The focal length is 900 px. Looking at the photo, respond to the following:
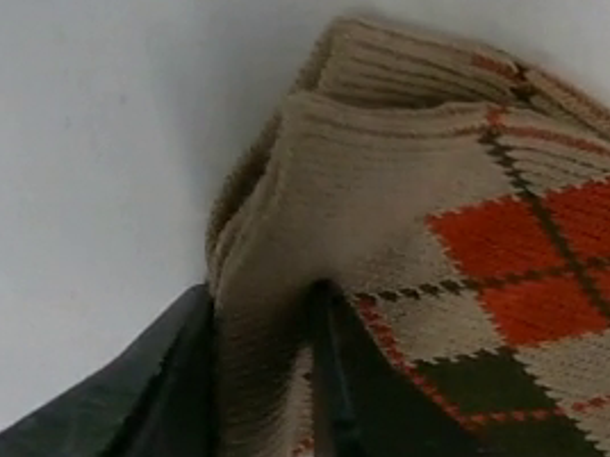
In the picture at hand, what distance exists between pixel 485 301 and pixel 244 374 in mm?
40

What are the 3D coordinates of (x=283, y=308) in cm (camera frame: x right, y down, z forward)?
(-0.3, 1.2, 14.1)

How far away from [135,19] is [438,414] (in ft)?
0.226

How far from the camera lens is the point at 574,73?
0.132 m

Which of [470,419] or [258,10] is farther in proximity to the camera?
[470,419]

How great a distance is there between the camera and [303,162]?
124 millimetres

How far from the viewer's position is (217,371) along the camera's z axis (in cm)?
14.2

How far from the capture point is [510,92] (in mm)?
129

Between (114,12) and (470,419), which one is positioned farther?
(470,419)

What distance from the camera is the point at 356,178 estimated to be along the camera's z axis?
128 mm

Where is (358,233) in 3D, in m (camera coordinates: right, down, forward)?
(0.008, 0.001, 0.136)

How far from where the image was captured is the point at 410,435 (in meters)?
0.087

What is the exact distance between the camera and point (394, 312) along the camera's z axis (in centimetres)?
14.6

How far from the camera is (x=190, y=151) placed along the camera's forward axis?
0.137 metres

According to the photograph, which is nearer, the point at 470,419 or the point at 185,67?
the point at 185,67

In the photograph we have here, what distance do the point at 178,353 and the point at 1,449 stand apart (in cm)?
3.5

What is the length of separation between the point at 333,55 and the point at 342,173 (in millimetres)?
17

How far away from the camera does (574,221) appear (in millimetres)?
137

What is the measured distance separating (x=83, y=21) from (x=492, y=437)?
3.82 inches

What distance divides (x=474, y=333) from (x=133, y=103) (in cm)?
6.6

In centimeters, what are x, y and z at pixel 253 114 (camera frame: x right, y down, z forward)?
(-0.8, -1.7, 13.4)
